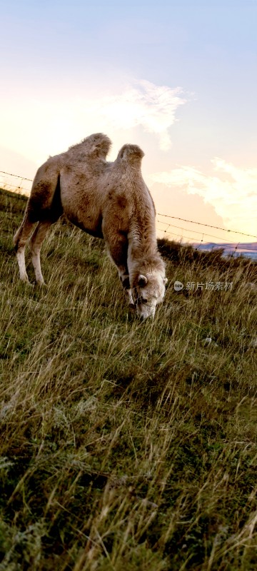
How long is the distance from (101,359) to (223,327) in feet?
12.1

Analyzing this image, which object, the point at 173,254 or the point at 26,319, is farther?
the point at 173,254

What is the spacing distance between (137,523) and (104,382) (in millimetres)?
1782

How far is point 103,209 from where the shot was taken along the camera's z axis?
722 cm

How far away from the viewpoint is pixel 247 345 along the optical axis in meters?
7.06

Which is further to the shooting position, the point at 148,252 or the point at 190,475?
the point at 148,252

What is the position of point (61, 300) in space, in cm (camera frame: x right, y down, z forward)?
(-104, 24, 648)

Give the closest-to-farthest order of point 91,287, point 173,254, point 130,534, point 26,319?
point 130,534
point 26,319
point 91,287
point 173,254

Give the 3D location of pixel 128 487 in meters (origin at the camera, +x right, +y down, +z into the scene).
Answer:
(0.00, 1.25, 2.59)

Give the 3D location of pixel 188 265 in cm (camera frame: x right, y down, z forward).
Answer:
(178, -60, 1239)

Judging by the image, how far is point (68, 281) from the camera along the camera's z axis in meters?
8.14

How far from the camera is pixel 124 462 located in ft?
9.40

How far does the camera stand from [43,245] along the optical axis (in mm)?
10172

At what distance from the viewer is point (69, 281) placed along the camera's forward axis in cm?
814

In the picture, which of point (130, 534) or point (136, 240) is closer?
point (130, 534)

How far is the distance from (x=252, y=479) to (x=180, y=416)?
849 millimetres

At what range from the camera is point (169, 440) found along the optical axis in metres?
3.22

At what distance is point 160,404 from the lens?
3.87 metres

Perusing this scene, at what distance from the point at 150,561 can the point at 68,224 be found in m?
12.0

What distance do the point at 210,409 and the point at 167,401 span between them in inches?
17.5

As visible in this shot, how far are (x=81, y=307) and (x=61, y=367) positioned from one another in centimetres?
257

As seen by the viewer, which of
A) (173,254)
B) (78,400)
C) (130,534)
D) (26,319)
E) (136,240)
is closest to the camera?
(130,534)

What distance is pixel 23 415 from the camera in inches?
116
